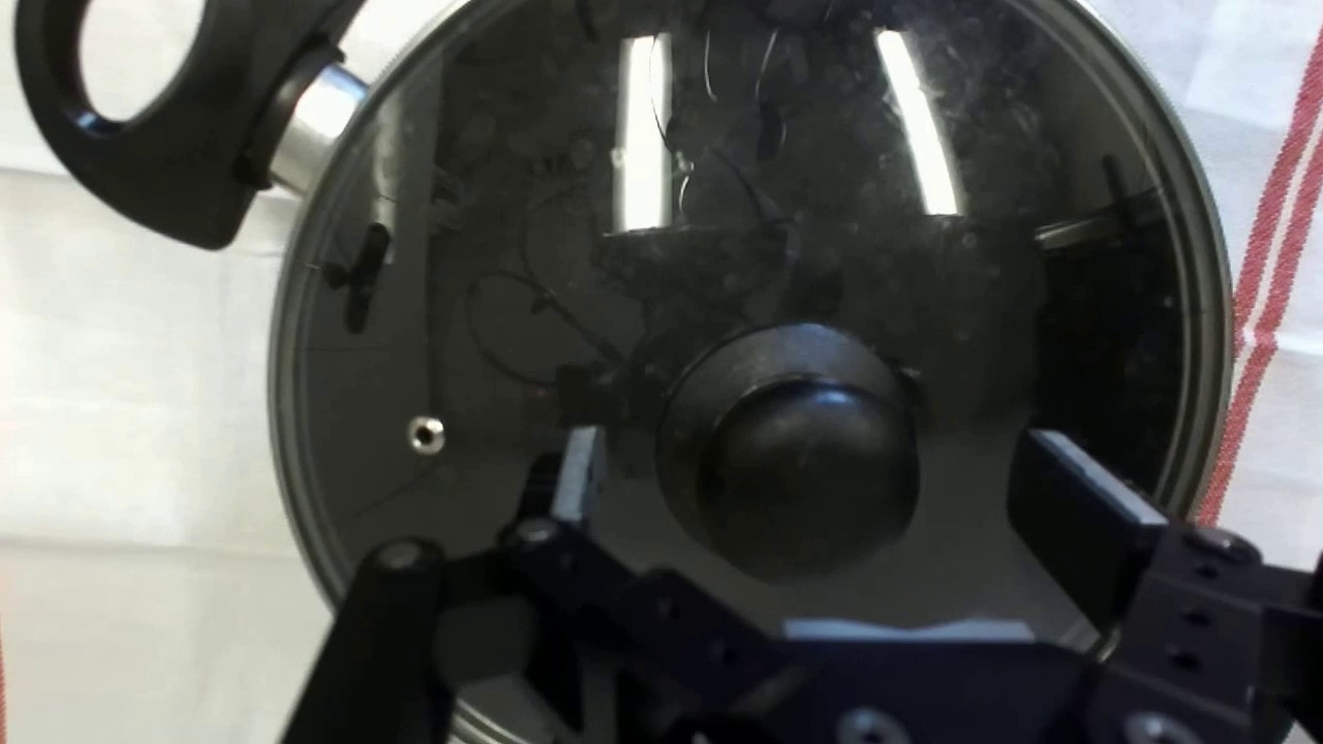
Could you tell me how far apart the round black knob near x=810, y=461 and the white cloth near x=162, y=613 really are?
Answer: 333 mm or so.
Quick one: the round black knob or the white cloth, which is farther out from the camera?
Answer: The white cloth is further.
the round black knob how wide
Answer: About 43 mm, judging by the image.
